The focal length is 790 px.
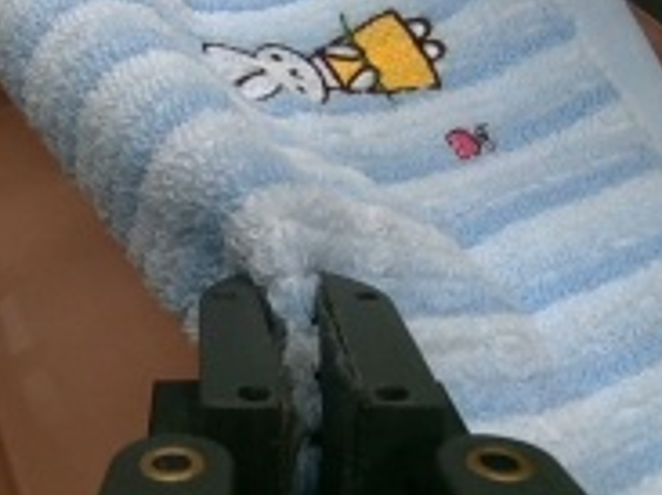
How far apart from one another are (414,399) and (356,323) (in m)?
0.02

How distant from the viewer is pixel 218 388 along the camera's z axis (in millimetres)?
80

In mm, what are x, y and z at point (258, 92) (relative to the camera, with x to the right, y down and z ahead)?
(-16, -33, 169)

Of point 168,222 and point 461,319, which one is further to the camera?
point 461,319

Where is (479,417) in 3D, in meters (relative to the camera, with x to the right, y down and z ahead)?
(0.026, 0.030, 0.142)

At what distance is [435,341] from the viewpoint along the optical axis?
0.478 ft

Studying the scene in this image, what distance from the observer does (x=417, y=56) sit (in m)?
0.19

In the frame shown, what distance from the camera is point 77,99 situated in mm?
130

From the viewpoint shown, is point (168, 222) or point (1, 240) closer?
point (168, 222)

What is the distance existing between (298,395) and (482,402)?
5.8 centimetres

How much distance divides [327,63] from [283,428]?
0.12m

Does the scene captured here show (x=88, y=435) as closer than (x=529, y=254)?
No

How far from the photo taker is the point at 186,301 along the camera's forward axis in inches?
5.09

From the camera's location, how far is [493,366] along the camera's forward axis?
0.15 meters

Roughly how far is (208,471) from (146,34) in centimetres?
9.8

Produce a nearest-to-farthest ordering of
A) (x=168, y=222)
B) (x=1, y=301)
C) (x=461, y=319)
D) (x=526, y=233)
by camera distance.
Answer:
(x=168, y=222) < (x=461, y=319) < (x=526, y=233) < (x=1, y=301)

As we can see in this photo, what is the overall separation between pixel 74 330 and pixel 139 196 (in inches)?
4.18

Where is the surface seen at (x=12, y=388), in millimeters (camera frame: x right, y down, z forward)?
(-87, 38, 203)

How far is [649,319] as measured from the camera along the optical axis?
0.565 feet

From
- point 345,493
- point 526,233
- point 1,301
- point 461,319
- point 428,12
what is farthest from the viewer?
point 1,301

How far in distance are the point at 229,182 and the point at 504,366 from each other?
67 millimetres

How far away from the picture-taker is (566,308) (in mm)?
170

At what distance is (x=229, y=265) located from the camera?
0.12 m
